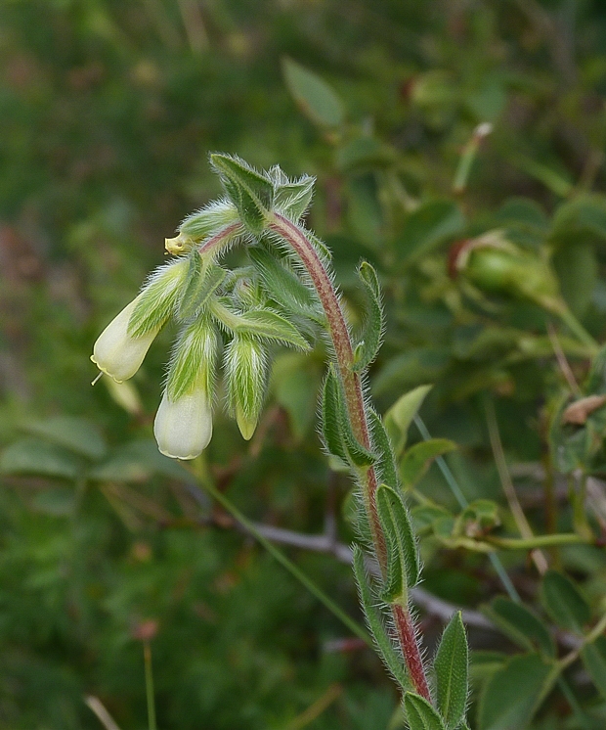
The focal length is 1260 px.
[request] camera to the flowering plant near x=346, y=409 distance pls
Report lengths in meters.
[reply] roughly 0.196 m
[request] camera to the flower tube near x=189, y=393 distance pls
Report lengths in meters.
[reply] roughly 0.208 m
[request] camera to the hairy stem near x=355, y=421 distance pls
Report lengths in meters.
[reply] roughly 0.200 m
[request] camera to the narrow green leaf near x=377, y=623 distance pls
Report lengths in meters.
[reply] roughly 0.194 m
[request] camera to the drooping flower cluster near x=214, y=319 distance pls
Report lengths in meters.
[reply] roughly 0.212 m
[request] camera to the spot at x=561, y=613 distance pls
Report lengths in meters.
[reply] roughly 0.242 m
